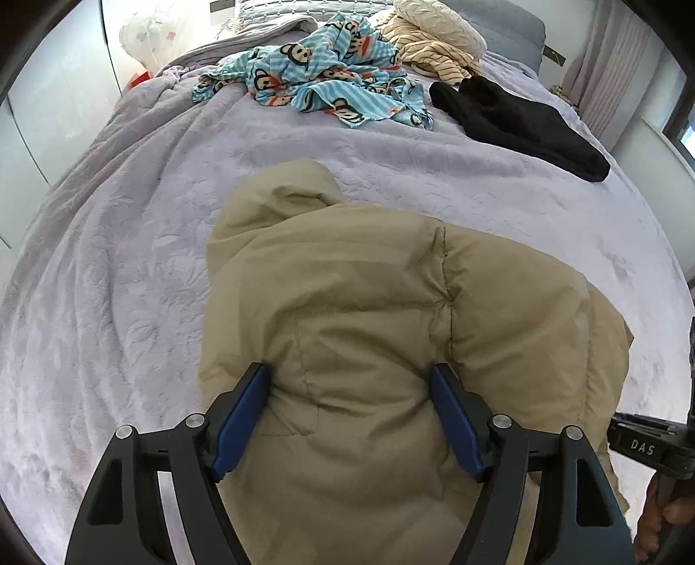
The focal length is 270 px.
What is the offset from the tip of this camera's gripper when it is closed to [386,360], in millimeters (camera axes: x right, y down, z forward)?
(14, -12, -34)

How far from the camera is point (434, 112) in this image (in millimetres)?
416

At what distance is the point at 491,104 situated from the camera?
0.365 metres

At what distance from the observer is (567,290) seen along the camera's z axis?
84 mm

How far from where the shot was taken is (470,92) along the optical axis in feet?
1.322

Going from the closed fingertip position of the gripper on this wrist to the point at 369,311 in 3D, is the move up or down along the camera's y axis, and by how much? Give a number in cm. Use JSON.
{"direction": "up", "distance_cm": 3.0}

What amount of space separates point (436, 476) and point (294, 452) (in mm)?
56

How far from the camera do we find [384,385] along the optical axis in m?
0.094

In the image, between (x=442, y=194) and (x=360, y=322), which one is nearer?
(x=360, y=322)

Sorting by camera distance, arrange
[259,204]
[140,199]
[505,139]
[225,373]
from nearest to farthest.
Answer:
[225,373] → [259,204] → [140,199] → [505,139]

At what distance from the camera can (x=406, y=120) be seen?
0.355m

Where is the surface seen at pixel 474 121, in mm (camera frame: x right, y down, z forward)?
(215, -307, 359)

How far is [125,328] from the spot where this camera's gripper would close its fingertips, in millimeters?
210

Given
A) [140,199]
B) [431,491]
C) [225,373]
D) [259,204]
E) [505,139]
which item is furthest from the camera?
[505,139]

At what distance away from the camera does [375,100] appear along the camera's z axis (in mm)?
344

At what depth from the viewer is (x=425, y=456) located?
0.086m

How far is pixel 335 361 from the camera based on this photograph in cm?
9.5

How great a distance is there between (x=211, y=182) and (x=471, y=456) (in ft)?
1.144

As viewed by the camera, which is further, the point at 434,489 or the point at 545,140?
the point at 545,140

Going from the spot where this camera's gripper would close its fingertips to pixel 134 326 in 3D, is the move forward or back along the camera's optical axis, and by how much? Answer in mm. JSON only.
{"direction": "forward", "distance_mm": 52}

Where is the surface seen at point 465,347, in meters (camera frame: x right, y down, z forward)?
(0.045, 0.020, 0.097)

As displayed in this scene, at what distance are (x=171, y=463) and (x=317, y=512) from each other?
6.1cm

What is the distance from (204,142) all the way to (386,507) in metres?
0.465

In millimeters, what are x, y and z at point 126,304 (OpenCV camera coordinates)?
(-212, 7, 190)

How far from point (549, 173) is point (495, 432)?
1.705 ft

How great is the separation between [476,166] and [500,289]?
314 mm

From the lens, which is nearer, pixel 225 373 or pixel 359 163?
pixel 225 373
